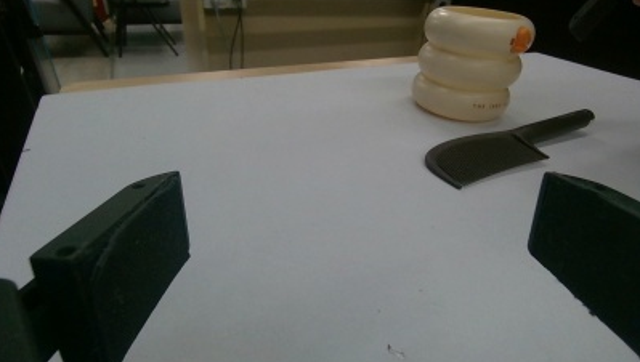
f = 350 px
3D distance between point (347, 26) and point (302, 10): 0.25 m
camera range to point (396, 84): 0.45 m
farther item, point (515, 305) vs point (302, 10): point (302, 10)
